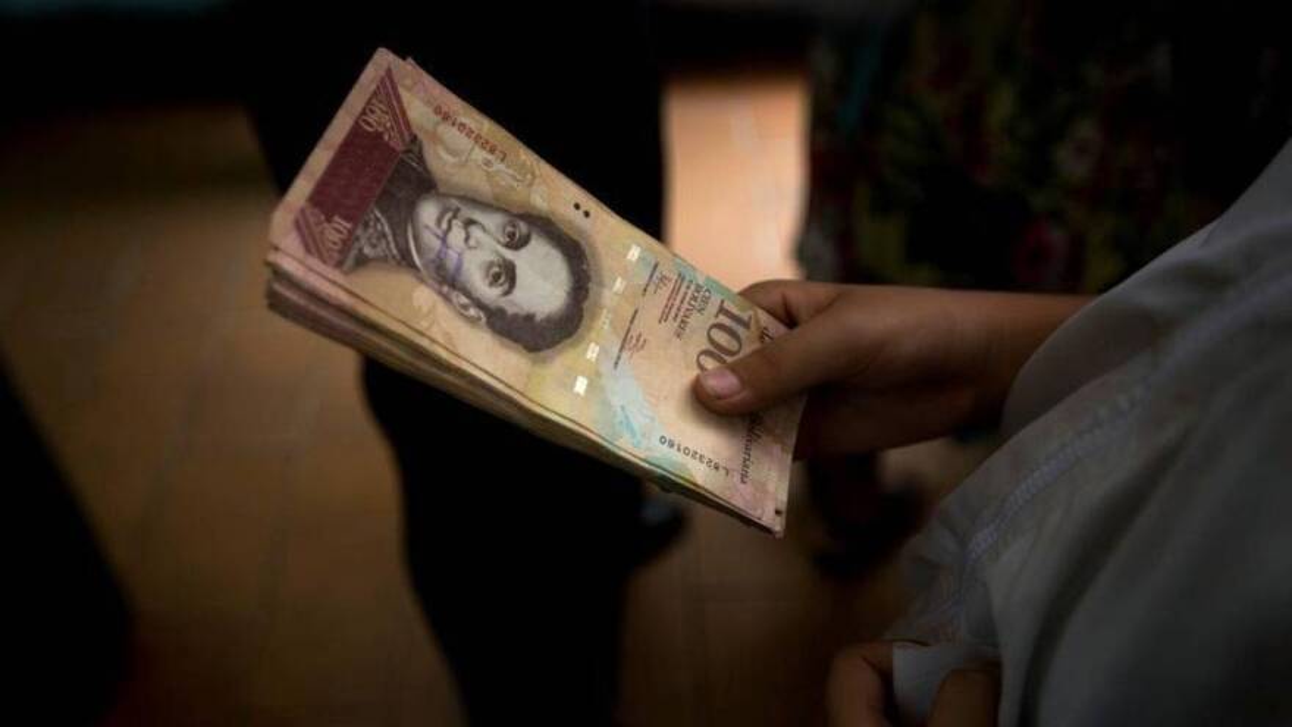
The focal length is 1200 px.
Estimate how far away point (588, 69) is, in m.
0.379
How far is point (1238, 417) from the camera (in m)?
0.253
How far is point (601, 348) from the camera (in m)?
0.330
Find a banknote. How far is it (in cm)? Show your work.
Position in the image: (520, 293)
Edge pixels: (313, 156), (789, 473)
Size in the image = √((789 − 313)² + (473 − 156)²) = 572 px
Actual size ≈ 15.2 cm
Depth = focal length × actual size / size in the image = 1200 × 15.2 / 572 = 31.9 cm
